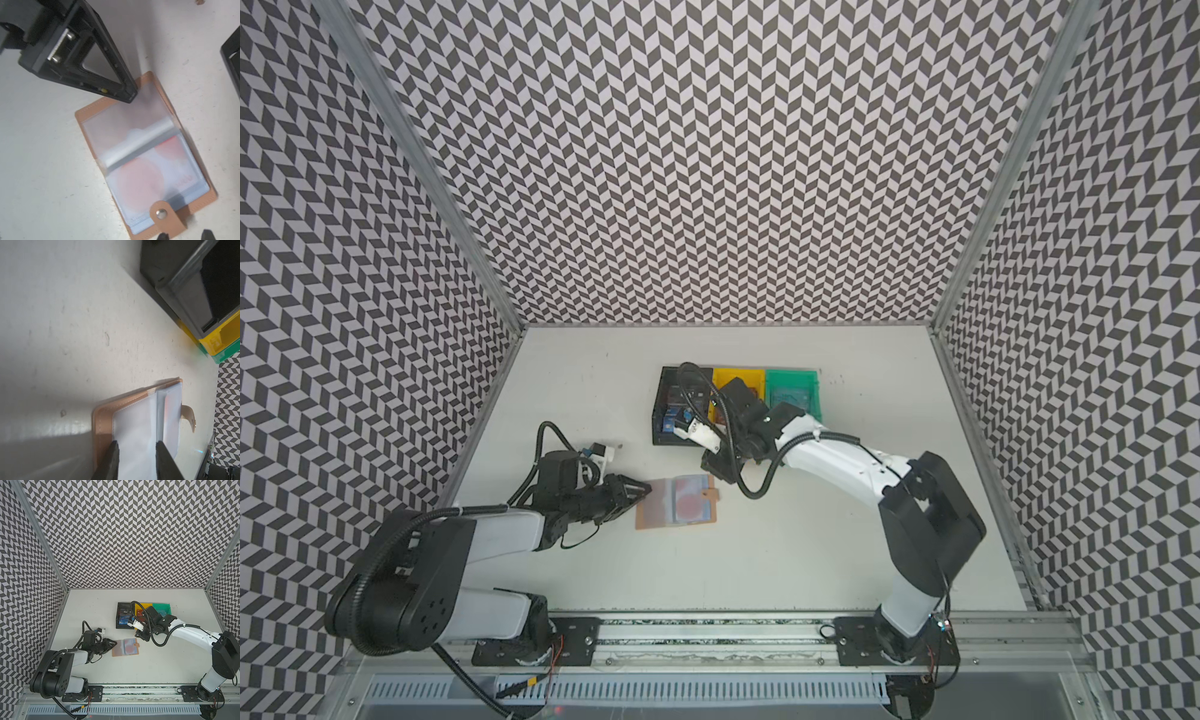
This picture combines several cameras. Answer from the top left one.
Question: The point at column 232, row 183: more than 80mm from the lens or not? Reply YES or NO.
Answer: YES.

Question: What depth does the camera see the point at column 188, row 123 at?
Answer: About 197mm.

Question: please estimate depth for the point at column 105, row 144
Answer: About 222mm.

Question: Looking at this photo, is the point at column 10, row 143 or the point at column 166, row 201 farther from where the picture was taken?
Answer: The point at column 10, row 143.

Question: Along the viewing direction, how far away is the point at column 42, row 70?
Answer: About 171mm.

